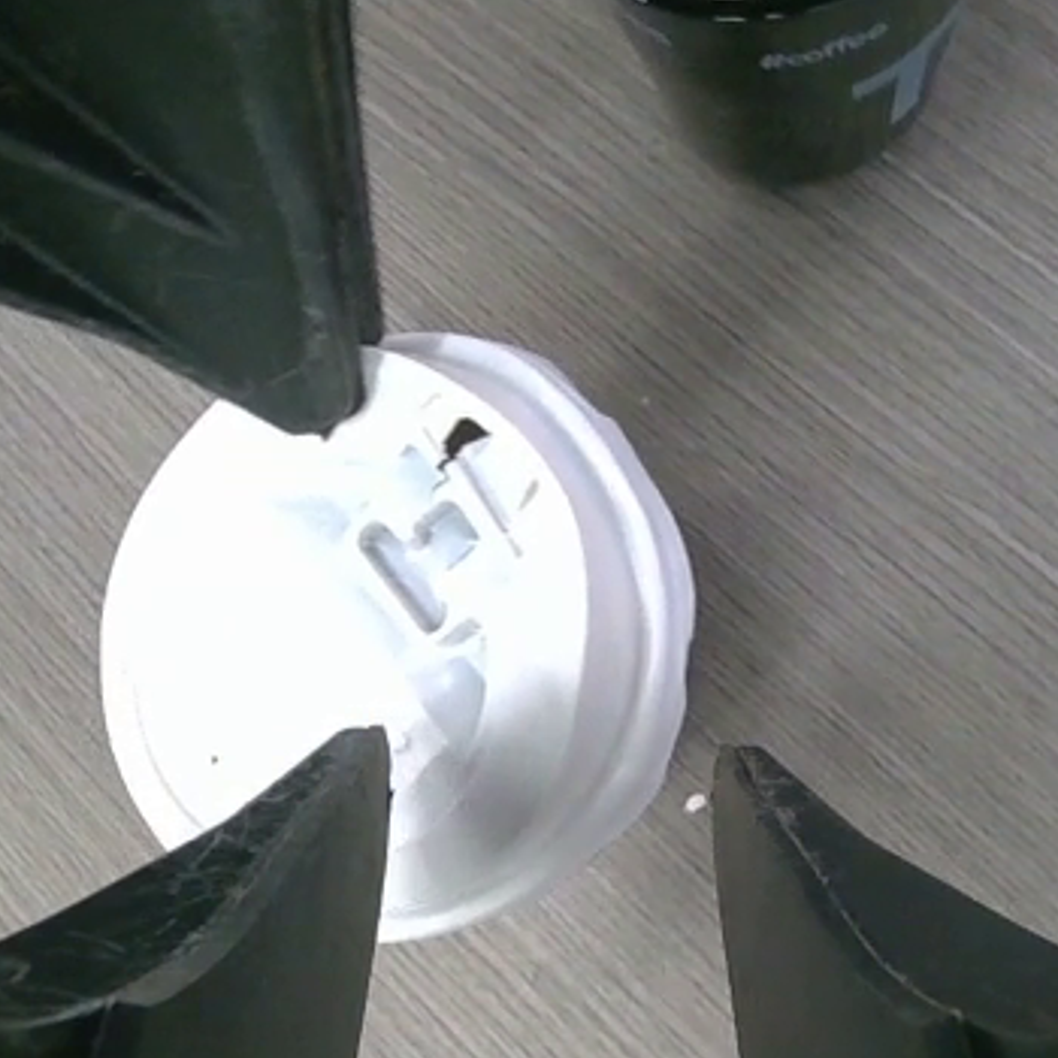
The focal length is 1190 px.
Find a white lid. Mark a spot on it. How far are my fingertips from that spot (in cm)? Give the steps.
Where the fingertips would meet: pixel (544, 776), depth ~ 14.9 cm
White lid: pixel (418, 572), depth ~ 16.4 cm
Forward = object depth - fingertip depth = 16.4 - 14.9 = 1.5 cm
Right of the fingertips ~ -1.8 cm
Down from the fingertips ~ -2.6 cm
Total distance = sqrt(forward**2 + right**2 + down**2) = sqrt(1.5**2 + (-1.8)**2 + (-2.6)**2) = 3.5 cm
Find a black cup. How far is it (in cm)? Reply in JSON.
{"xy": [793, 31], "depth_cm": 19.8}
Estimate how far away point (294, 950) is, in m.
0.102
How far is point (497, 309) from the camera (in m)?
0.296
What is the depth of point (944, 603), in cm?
26.5
